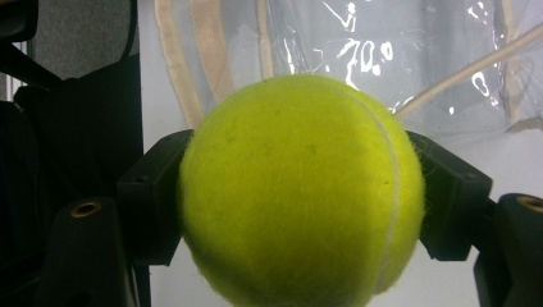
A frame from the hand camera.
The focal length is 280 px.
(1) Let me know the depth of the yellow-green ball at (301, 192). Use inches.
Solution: approx. 2.5 inches
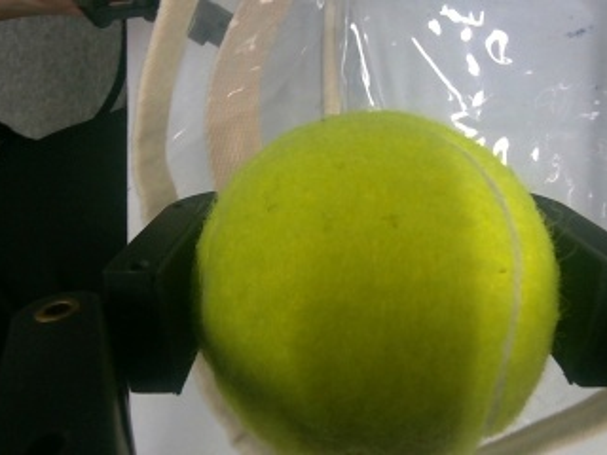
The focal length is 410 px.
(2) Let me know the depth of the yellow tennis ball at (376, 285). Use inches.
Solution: approx. 2.4 inches
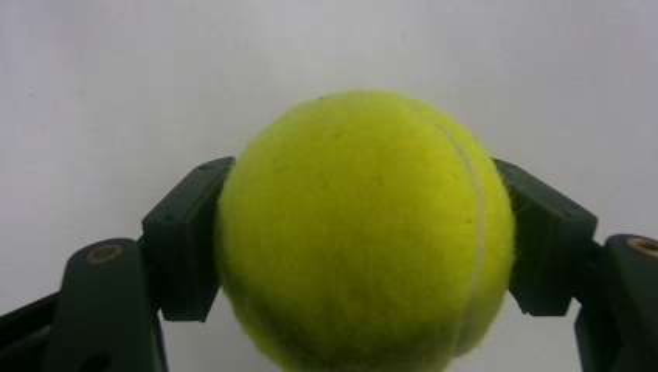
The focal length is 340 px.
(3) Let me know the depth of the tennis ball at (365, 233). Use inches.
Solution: approx. 2.4 inches
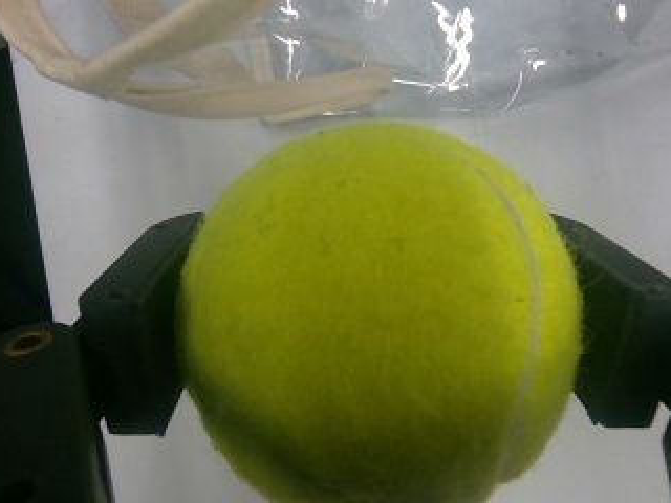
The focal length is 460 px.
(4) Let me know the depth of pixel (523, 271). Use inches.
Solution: approx. 2.6 inches
